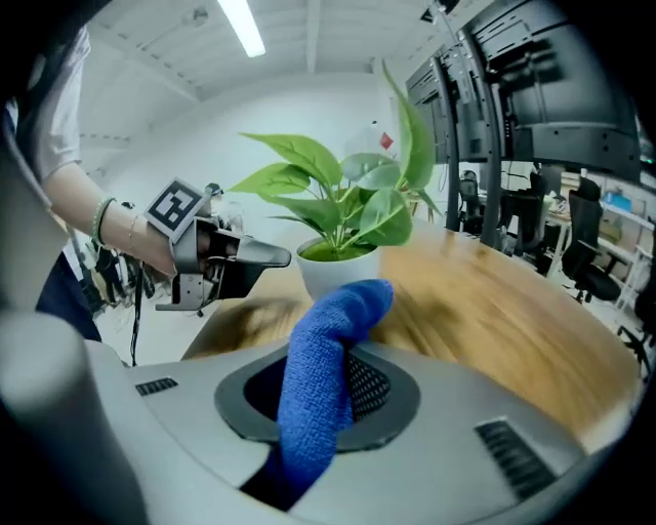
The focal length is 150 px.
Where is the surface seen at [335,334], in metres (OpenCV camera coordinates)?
(0.005, 0.041, 0.081)

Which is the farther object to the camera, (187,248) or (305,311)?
(305,311)

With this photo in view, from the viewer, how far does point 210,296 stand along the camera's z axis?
6.51 inches

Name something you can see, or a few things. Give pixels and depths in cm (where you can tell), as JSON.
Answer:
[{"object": "white flower pot", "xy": [340, 270]}, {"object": "blue cloth", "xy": [320, 395], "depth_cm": 6.0}]

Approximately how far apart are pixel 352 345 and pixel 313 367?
30mm

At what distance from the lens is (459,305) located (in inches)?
6.41

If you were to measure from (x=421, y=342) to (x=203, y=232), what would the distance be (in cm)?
27.0

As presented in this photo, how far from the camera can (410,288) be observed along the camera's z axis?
215mm

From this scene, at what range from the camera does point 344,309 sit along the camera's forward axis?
3.60 inches

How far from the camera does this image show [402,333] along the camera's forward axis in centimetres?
15.1

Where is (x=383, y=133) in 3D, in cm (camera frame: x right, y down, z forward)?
(60.0, -134.5, 130.3)

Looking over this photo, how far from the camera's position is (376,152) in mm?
1382

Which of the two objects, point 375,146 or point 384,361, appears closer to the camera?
point 384,361

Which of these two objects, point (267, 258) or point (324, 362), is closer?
point (324, 362)

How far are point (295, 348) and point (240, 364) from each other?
0.097 feet

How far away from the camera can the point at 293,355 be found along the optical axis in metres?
0.07

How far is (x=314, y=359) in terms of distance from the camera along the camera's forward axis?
70 millimetres

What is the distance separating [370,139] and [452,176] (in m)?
1.21
